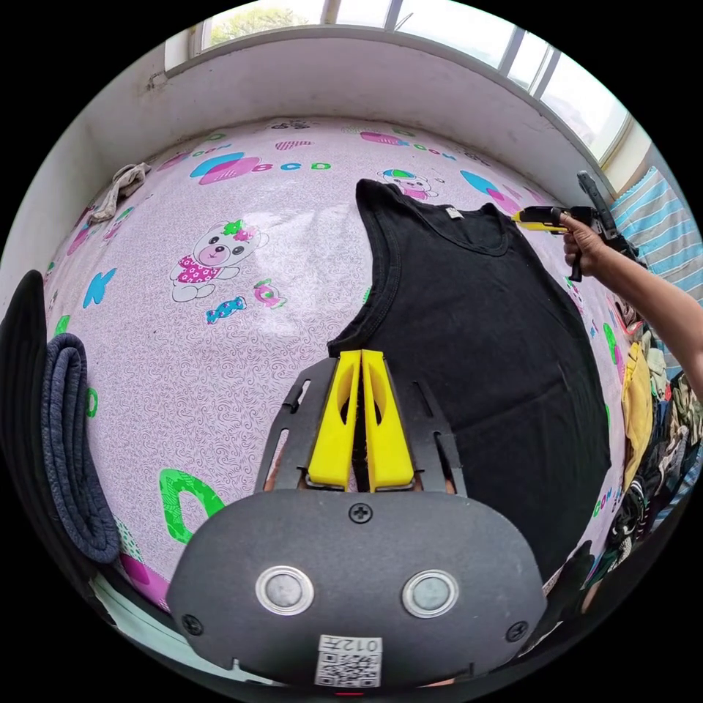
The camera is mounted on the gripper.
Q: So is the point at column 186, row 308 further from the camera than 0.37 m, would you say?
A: No.
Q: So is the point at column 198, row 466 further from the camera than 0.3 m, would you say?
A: No.
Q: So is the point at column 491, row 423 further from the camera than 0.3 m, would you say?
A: No.
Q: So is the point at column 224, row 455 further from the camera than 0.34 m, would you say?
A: No.
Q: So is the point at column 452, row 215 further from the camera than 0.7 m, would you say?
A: No.
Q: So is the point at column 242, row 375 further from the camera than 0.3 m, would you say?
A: No.
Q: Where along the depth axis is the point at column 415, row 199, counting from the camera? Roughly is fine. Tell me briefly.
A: Estimated at 0.35 m.
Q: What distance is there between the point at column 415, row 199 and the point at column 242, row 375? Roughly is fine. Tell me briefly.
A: About 0.46 m.
